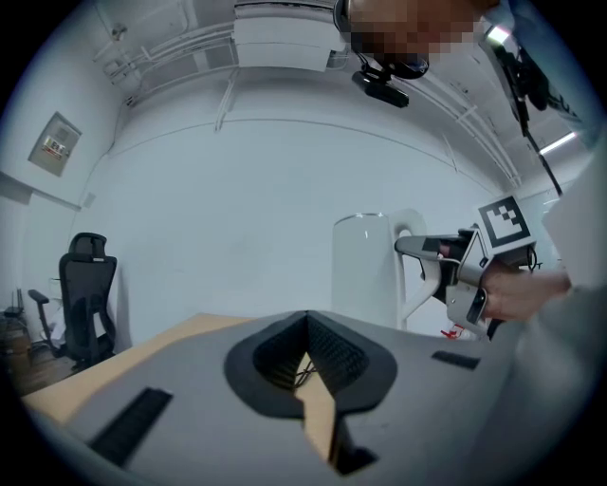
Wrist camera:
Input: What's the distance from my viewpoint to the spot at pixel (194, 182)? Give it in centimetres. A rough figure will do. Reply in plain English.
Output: 73 centimetres, roughly.
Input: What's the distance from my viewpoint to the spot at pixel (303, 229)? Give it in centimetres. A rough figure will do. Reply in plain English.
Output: 78 centimetres, roughly.
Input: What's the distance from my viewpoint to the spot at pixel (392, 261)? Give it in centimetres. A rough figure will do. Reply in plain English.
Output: 22 centimetres, roughly.
